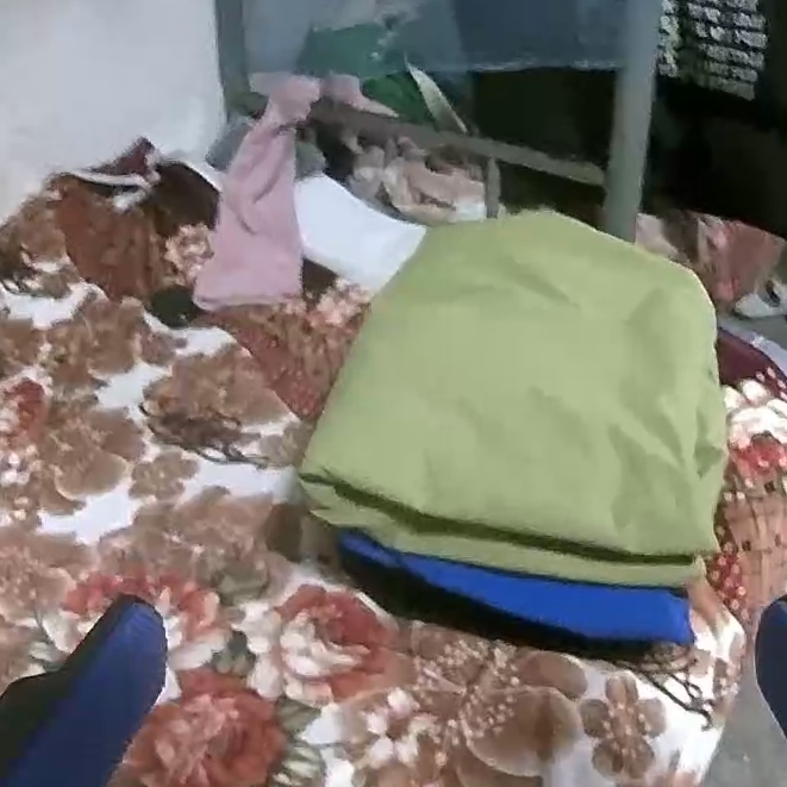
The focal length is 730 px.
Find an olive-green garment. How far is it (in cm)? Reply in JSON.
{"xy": [522, 407], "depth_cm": 48.6}
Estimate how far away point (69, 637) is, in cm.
58.2
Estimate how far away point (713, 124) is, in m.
0.81
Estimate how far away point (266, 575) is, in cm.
65.1
